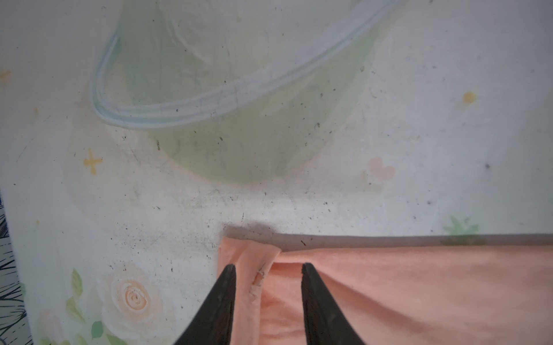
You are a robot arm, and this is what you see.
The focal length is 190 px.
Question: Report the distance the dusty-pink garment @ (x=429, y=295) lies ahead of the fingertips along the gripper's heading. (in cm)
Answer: 1.6 centimetres

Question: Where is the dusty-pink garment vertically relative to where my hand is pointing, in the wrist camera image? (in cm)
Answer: 4.1 centimetres down

